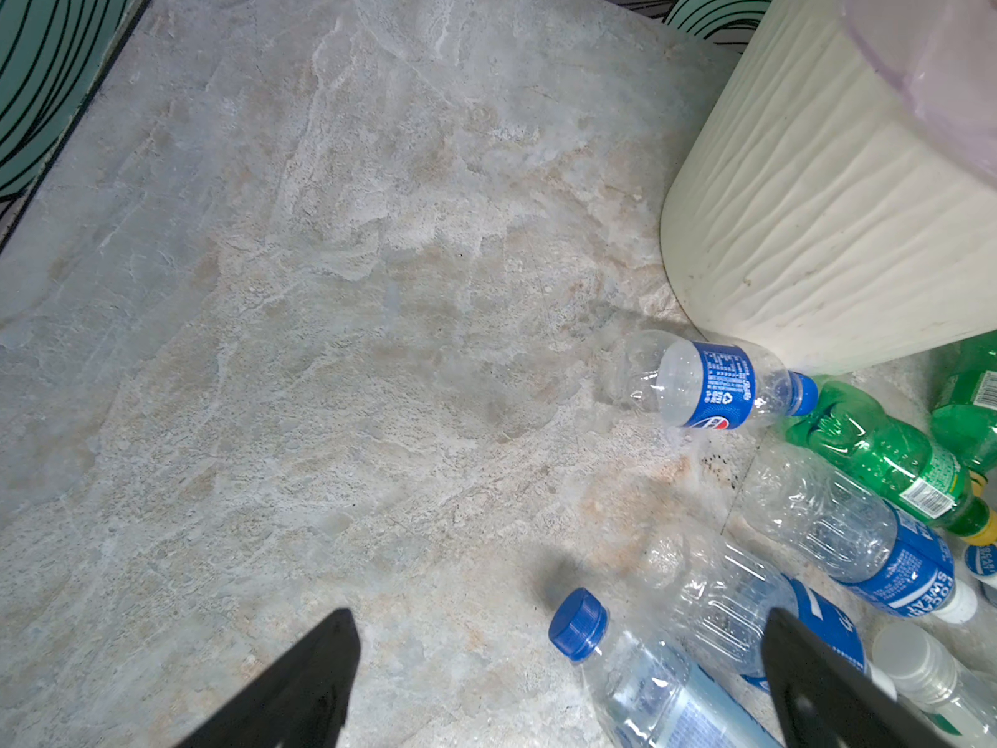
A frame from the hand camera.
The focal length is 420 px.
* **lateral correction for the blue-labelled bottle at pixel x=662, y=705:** Right: 55 mm
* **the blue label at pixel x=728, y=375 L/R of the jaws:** Right
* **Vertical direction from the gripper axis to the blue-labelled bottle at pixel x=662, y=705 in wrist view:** Down
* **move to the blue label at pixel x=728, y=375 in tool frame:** Right: 113 mm, down: 29 mm, forward: 183 mm
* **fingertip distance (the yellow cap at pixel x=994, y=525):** 387 mm
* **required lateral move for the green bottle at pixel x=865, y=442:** Right
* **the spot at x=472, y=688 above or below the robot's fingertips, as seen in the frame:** Below
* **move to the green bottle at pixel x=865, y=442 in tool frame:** Right: 215 mm, down: 75 mm, forward: 179 mm
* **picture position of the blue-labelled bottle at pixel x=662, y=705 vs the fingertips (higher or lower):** Lower
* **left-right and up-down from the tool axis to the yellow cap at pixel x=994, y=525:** Right: 323 mm, down: 135 mm
